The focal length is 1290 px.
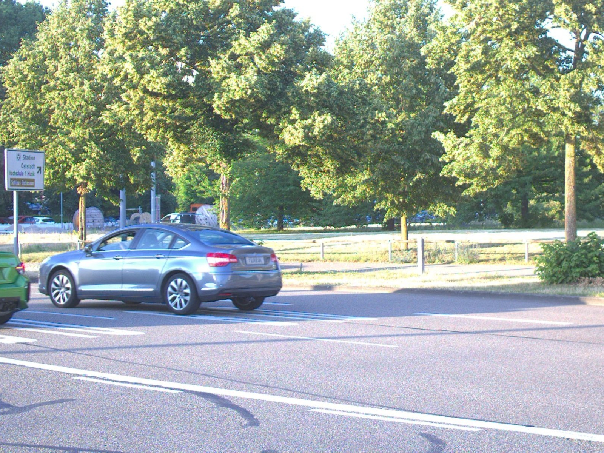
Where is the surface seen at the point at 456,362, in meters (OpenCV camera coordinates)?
(1.66, 1.45, 13.87)

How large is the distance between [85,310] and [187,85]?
1132 centimetres

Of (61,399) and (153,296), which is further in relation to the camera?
(153,296)

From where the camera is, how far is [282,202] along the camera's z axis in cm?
7845

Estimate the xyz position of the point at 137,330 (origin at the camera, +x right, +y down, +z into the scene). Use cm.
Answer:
(-222, 140, 1759)

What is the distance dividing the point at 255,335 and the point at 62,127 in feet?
104

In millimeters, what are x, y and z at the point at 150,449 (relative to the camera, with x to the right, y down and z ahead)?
(-994, 1455, 8500)

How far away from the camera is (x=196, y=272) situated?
20.6 m

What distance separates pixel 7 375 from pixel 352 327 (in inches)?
276

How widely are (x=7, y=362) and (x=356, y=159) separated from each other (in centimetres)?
2139

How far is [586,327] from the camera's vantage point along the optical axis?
61.1 ft

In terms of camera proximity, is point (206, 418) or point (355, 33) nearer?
point (206, 418)

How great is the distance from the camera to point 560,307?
2297 centimetres

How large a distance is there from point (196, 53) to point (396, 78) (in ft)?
28.8

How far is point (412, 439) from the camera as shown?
907 centimetres

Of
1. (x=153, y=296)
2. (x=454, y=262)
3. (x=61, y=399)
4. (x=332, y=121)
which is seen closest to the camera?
(x=61, y=399)

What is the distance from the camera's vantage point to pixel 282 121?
33.0 meters

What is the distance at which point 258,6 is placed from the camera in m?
32.8

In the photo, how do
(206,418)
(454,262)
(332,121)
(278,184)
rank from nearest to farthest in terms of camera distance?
(206,418)
(332,121)
(454,262)
(278,184)

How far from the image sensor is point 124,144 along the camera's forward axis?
151ft

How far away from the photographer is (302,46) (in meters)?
33.4

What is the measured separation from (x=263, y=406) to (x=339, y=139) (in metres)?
24.4
